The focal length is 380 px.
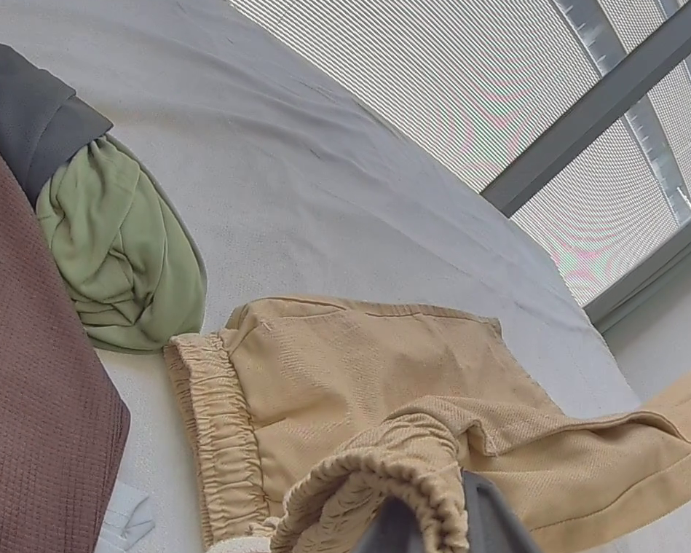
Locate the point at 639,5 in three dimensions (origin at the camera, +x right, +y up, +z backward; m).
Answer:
(1.006, 1.025, -0.914)

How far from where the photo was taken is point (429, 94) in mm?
1180

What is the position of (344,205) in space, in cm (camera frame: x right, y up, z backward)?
(-0.3, 9.3, -49.3)

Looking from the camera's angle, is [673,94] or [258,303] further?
[673,94]

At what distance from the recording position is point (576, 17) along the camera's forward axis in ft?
3.221

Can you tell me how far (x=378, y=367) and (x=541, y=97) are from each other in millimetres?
1370

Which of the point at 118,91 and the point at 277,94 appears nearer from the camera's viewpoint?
the point at 118,91

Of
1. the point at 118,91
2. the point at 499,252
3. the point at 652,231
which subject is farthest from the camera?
the point at 652,231

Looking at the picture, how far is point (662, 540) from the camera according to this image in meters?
0.399

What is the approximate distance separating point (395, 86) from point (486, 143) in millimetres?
429

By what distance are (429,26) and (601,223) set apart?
117.0cm

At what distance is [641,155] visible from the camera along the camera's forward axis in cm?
125.3

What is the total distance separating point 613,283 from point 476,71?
1.386m

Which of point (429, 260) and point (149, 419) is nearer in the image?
point (149, 419)

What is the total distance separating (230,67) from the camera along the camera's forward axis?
0.545 m

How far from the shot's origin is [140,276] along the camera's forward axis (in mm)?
210

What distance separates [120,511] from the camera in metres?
0.140

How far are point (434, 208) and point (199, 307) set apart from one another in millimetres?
623

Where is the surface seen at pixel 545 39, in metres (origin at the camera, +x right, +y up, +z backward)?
(0.642, 0.831, -1.041)

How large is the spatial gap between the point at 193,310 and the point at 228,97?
0.352m

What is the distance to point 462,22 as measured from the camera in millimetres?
1009

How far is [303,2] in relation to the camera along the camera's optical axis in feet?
3.133

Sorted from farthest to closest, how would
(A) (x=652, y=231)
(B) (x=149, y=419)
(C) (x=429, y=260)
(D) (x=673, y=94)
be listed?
(A) (x=652, y=231) > (D) (x=673, y=94) > (C) (x=429, y=260) > (B) (x=149, y=419)
